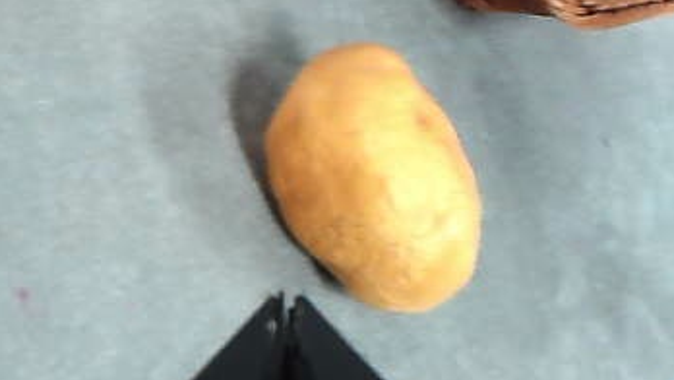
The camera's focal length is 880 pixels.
Does the potato at (372, 177) measure wider than 4 in across?
A. Yes
B. No
Answer: B.
Before I go further, how long is the potato at (372, 177)?
A. 3.6 in
B. 6.6 in
C. 22.0 in
D. 12.0 in
Answer: A.
Could you estimate how far the potato at (372, 177) is from the camera?
A. 16.8 in
B. 27.0 in
C. 6.5 in
D. 10.5 in
Answer: D.
